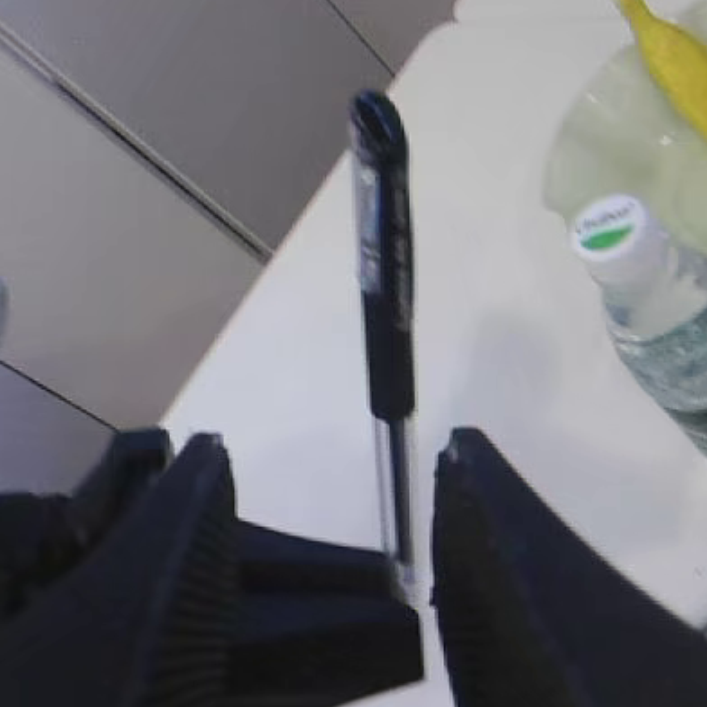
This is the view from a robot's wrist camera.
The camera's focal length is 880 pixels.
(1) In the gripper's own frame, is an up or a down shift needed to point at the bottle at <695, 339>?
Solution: Down
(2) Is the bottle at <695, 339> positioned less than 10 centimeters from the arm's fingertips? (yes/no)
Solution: No
